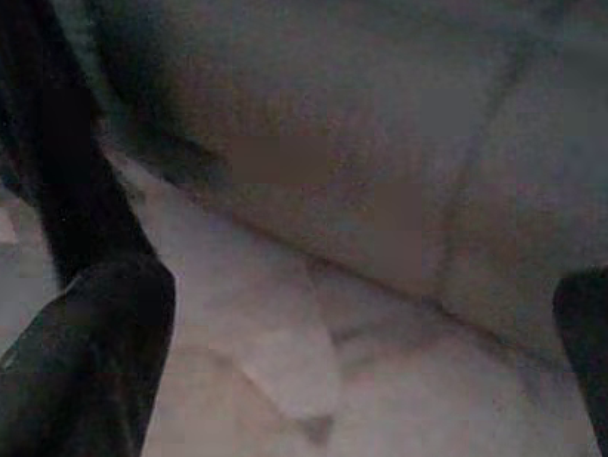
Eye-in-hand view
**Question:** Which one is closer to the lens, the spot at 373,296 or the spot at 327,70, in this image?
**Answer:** Pretty sure it's the spot at 327,70.

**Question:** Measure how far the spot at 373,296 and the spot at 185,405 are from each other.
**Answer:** It comes to 30.7cm.

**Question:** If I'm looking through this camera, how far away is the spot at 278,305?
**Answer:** The camera is 87.8cm from the spot at 278,305.

